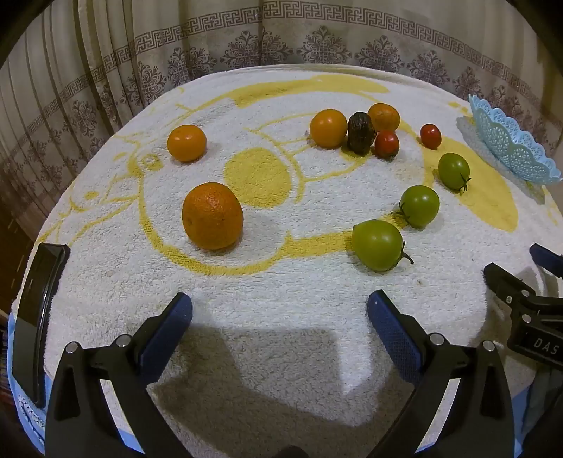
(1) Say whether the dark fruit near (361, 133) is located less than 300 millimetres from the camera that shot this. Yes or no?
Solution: yes
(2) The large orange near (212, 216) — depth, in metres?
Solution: Roughly 0.106 metres.
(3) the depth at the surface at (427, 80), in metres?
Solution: The camera is 0.391 metres from the surface at (427, 80).
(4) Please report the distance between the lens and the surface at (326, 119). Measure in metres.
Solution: Around 0.172 metres.
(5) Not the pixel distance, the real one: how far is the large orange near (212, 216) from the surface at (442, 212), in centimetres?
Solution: It comes to 17.0 centimetres.
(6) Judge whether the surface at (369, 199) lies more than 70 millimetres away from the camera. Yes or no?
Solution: yes
